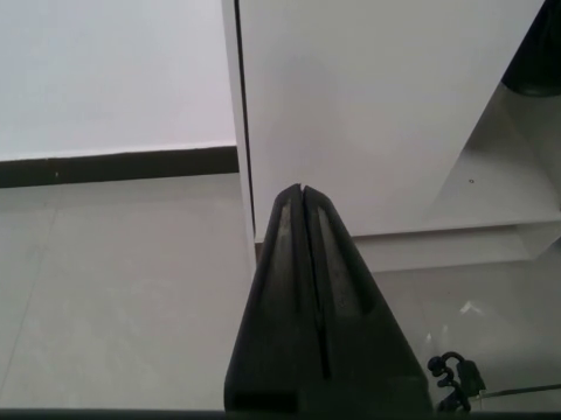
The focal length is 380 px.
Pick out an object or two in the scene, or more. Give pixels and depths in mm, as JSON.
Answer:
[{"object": "closed door", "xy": [367, 105], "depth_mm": 333}]

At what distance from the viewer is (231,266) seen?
0.58 meters

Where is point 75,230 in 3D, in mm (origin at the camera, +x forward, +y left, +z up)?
(607, 334, -33)

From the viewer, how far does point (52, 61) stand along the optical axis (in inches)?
19.73

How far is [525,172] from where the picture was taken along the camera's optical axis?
53.5 cm

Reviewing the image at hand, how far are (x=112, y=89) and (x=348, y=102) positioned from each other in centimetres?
37.8

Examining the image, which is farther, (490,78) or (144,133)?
(144,133)

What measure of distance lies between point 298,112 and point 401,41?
96 millimetres

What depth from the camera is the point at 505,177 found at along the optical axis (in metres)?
0.53

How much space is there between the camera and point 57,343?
50.4cm

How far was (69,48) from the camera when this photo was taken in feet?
1.62

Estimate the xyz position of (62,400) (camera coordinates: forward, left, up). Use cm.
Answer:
(46.4, 27.4, -24.0)

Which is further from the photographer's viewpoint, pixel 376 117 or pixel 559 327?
pixel 559 327

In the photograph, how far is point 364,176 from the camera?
1.327ft

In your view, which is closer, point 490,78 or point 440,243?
point 490,78

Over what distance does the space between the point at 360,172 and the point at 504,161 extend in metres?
0.28

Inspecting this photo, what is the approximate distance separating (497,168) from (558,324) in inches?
9.49

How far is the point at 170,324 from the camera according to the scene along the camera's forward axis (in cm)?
52.4
